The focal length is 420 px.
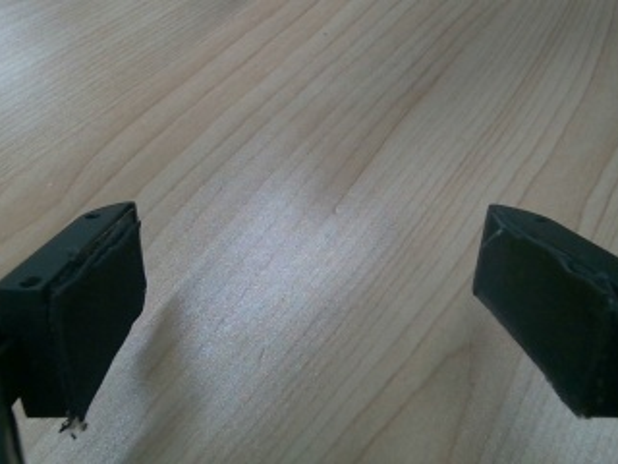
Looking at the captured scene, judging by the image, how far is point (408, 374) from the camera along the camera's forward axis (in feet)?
0.374

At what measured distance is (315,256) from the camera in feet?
0.418

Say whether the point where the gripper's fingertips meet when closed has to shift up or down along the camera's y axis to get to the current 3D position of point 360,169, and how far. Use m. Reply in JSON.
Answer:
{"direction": "up", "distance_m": 0.023}

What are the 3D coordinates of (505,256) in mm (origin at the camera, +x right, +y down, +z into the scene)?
(31, 4, 69)

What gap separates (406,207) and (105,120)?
0.109 m

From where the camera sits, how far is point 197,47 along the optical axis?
6.49 inches

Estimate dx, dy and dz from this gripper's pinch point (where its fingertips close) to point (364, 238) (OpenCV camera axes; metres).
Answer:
(0.014, 0.000, 0.020)

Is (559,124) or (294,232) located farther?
(559,124)

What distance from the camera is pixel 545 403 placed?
114 mm

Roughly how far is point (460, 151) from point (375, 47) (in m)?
0.058

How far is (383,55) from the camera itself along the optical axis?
0.171 m

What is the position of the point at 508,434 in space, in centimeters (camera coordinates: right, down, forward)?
(5.1, 5.1, 10.9)

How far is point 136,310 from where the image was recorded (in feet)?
0.294

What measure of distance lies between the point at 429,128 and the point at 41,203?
13.4 cm

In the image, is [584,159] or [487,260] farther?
[584,159]

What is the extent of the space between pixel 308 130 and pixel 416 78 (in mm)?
51

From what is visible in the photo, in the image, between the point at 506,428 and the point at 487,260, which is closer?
the point at 487,260

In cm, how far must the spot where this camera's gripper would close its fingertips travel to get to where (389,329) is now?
3.3

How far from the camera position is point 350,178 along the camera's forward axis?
0.464ft

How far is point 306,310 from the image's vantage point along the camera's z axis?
0.120 meters

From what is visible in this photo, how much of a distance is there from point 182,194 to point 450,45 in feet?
0.414

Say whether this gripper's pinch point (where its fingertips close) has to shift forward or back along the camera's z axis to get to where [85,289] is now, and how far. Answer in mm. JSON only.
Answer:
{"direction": "back", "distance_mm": 47}

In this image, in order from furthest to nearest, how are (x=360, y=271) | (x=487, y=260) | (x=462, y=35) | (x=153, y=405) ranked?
1. (x=462, y=35)
2. (x=360, y=271)
3. (x=153, y=405)
4. (x=487, y=260)

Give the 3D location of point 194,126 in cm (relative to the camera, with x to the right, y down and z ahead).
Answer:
(-4.1, -3.7, 14.6)

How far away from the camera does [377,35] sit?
0.176 meters

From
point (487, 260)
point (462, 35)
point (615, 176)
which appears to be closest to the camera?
point (487, 260)

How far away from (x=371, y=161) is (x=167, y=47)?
0.309ft
